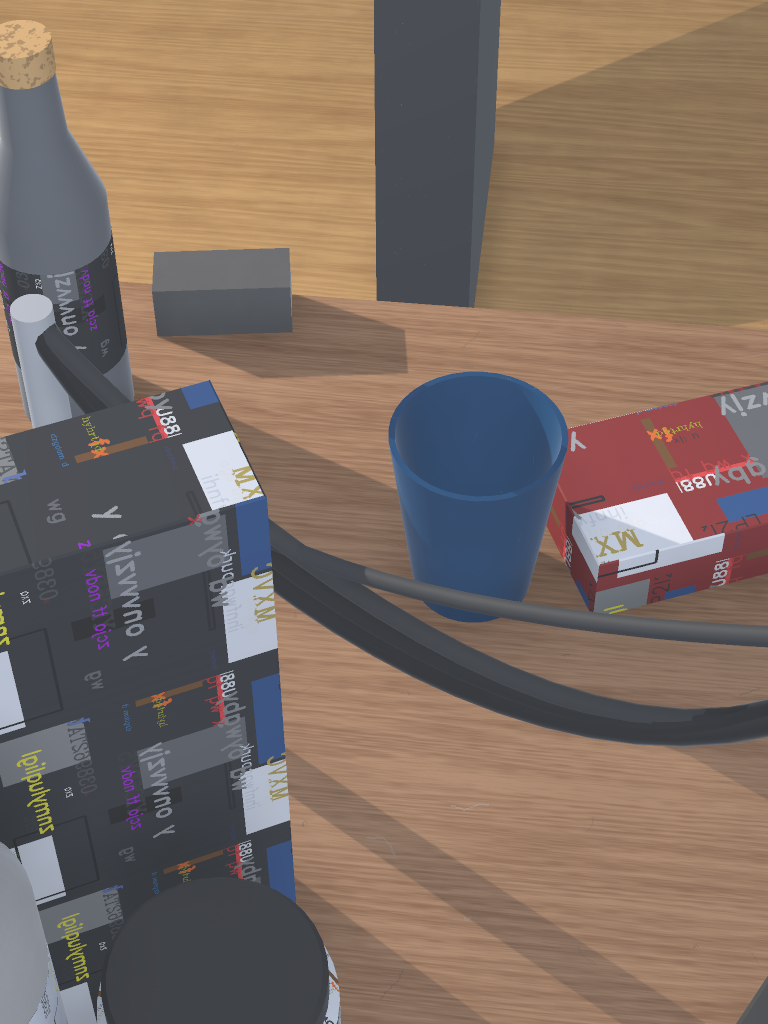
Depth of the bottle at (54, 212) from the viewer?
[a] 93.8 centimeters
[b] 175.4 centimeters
a
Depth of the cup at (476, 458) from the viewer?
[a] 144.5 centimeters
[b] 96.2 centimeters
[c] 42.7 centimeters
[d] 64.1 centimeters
b
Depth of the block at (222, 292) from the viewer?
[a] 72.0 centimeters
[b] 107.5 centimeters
b
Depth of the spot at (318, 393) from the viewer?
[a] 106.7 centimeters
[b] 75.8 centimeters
a
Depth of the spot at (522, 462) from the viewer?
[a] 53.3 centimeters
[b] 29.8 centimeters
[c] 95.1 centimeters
c
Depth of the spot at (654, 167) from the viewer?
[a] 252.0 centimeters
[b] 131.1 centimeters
a
